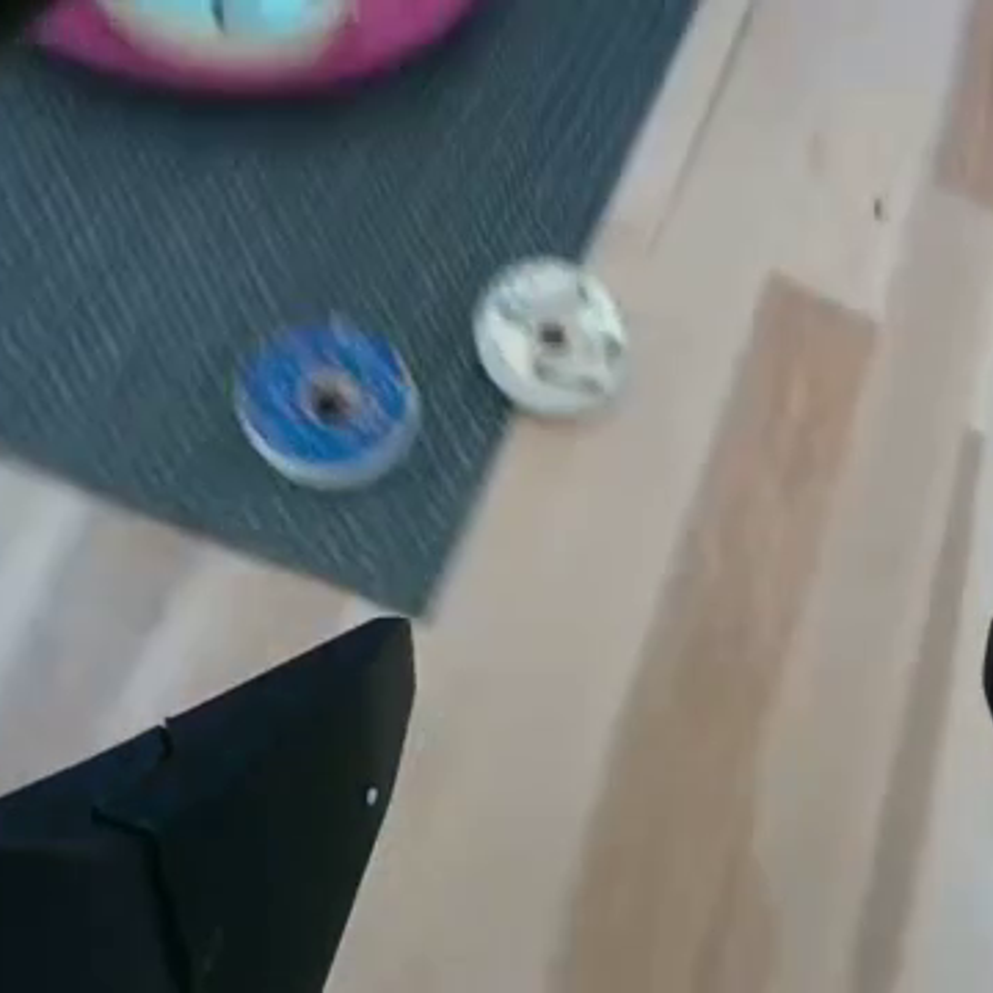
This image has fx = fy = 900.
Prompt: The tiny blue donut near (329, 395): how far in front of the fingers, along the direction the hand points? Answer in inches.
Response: Close to 6.3 inches.

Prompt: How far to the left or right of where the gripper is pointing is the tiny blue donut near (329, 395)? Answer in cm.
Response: Best guess: 9.8 centimetres left.

